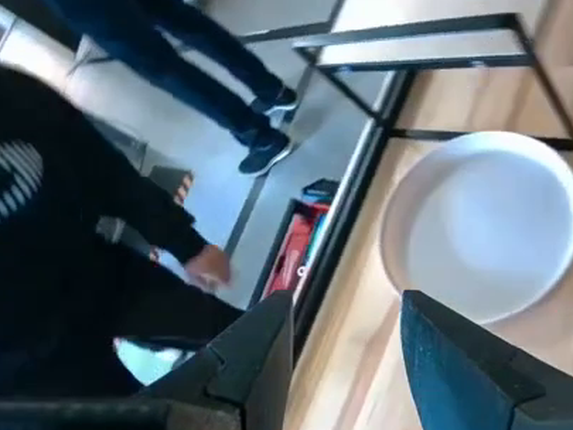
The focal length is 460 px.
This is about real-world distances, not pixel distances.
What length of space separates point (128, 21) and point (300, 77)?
0.931 meters

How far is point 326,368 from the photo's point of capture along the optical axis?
18.64 inches

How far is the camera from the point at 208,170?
254.7 cm

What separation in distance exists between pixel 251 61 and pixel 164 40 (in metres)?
0.417

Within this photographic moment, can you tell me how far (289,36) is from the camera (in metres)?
2.524

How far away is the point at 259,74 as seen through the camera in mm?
2044

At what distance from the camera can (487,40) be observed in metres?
0.314

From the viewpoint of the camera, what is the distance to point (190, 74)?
1784mm

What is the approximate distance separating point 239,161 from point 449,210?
1.976 metres

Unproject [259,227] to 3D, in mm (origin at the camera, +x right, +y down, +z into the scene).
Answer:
(-116, 55, 2051)

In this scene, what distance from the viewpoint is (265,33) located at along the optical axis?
8.929ft

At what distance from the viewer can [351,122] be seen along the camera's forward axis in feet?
6.258

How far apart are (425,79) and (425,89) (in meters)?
0.015

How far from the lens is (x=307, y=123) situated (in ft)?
6.927

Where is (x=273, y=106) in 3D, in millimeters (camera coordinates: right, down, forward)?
(-57, -511, 2198)

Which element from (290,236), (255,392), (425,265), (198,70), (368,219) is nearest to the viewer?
(255,392)

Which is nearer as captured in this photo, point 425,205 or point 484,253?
point 484,253

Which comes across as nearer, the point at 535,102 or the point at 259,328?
the point at 259,328

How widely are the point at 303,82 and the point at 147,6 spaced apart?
0.800m

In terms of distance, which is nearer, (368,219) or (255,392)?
(255,392)

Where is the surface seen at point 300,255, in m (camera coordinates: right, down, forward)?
(0.039, 0.107, 1.207)

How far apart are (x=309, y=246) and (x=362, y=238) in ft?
2.285

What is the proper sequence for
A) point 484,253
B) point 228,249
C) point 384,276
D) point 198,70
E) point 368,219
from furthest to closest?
1. point 228,249
2. point 198,70
3. point 368,219
4. point 384,276
5. point 484,253
